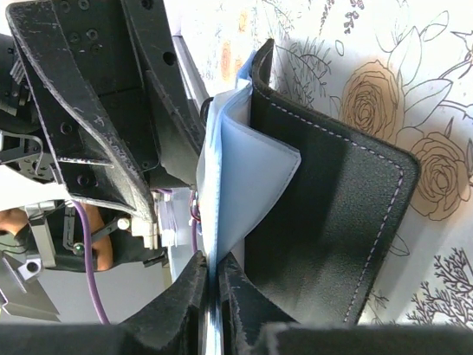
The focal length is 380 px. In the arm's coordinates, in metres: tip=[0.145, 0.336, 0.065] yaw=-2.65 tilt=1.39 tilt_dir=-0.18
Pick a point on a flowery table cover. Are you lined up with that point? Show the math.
Flowery table cover: pixel (443, 74)
Where the gripper would land if lowered vertically: (265, 252)
Error right in the image ≈ 0.041 m
Error up in the image ≈ 0.066 m
Image right, in the arm's axes = (cos(yaw), sin(yaw)) = (cos(-2.65), sin(-2.65)) = (-0.882, -0.472)
Image up, in the arm's axes = (-sin(yaw), cos(yaw)) = (0.472, -0.882)
Move = error right · image right + error up · image up = 0.041 · (-0.882, -0.472) + 0.066 · (0.472, -0.882) = (-0.005, -0.078) m
Goal = tip + move = (0.145, 0.336) + (-0.005, -0.078) = (0.140, 0.258) m
Distance to move = √((-0.005)² + (-0.078)²) = 0.078 m
Lined up (within 0.02 m)? 0.078 ≥ 0.02, so no
